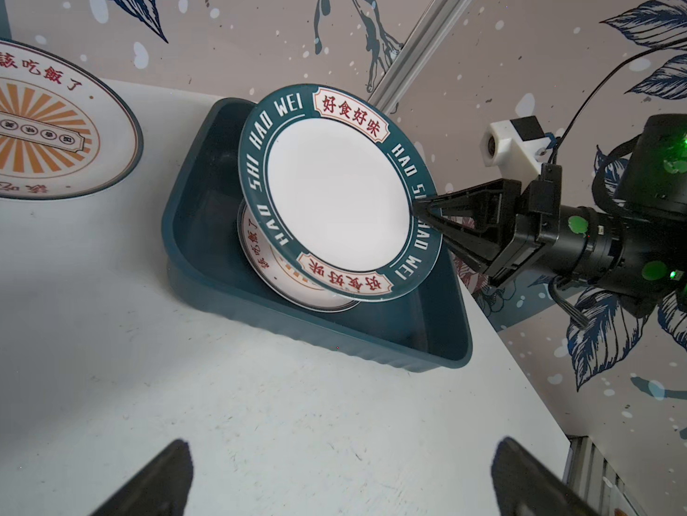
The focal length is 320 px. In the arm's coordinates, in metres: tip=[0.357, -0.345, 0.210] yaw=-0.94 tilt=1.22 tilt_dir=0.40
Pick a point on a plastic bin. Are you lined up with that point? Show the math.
Plastic bin: at (331, 334)
Spot straight below the gripper: (189, 513)
Gap right in the picture ≈ 0.075 m
Gap up in the picture ≈ 0.122 m
Picture right, in the arm's axes = (cos(yaw), sin(yaw)) = (cos(-0.94), sin(-0.94)) = (0.590, -0.808)
Picture up, in the arm's axes = (-sin(yaw), cos(yaw)) = (0.808, 0.590)
Move = gap right * picture right + gap up * picture up = 0.075 * (0.590, -0.808) + 0.122 * (0.808, 0.590) = (0.143, 0.011) m
Goal = tip + move = (0.357, -0.345) + (0.143, 0.011) = (0.500, -0.334) m
Distance to move = sqrt(0.143^2 + 0.011^2) = 0.143 m
Lined up (within 0.02 m)? 0.143 >= 0.02, so no
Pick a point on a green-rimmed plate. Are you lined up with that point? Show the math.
Green-rimmed plate: at (331, 194)
Spot straight below the gripper: (189, 513)
Gap right in the picture ≈ 0.026 m
Gap up in the picture ≈ 0.192 m
Picture right, in the arm's axes = (cos(yaw), sin(yaw)) = (cos(-0.94), sin(-0.94)) = (0.590, -0.808)
Picture up, in the arm's axes = (-sin(yaw), cos(yaw)) = (0.808, 0.590)
Move = gap right * picture right + gap up * picture up = 0.026 * (0.590, -0.808) + 0.192 * (0.808, 0.590) = (0.170, 0.092) m
Goal = tip + move = (0.357, -0.345) + (0.170, 0.092) = (0.527, -0.253) m
Distance to move = sqrt(0.170^2 + 0.092^2) = 0.193 m
Lined up (within 0.02 m)? 0.193 >= 0.02, so no
